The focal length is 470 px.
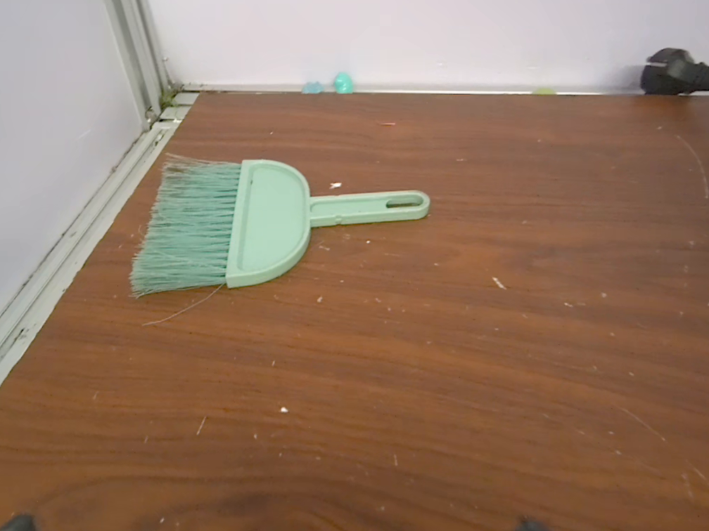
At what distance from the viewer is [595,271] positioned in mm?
305

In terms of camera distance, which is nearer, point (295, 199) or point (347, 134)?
point (295, 199)

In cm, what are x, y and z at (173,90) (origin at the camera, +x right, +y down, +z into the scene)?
(-20.1, -18.1, 49.0)

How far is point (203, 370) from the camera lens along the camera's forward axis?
0.247 meters

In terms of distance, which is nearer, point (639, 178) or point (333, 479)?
point (333, 479)

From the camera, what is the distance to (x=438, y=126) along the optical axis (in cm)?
41.2

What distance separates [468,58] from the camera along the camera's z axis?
46.5 cm

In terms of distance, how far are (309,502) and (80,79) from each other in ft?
1.208

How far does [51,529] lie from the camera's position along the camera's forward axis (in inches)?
7.43

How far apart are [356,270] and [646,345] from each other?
0.493 feet

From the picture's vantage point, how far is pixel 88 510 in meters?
0.195

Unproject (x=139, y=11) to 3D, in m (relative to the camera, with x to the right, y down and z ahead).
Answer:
(-0.215, -0.238, 0.434)

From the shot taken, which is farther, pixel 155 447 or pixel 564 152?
pixel 564 152

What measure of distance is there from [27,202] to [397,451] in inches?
12.25

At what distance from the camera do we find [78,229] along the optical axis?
0.352 meters

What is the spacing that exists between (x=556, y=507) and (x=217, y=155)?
31.4 centimetres

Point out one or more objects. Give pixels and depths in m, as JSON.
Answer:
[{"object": "green brush", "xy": [250, 223], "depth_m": 0.319}]

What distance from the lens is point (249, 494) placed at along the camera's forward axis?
20.6cm
